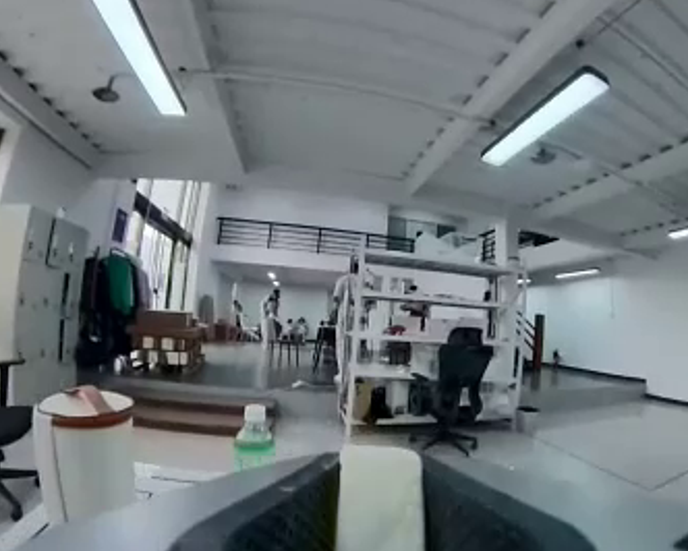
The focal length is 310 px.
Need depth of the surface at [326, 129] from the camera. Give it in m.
~2.86 meters.

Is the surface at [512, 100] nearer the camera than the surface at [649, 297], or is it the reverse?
The surface at [512, 100].

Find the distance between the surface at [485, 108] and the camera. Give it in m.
~2.05 meters.

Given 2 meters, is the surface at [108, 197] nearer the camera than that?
Nope.

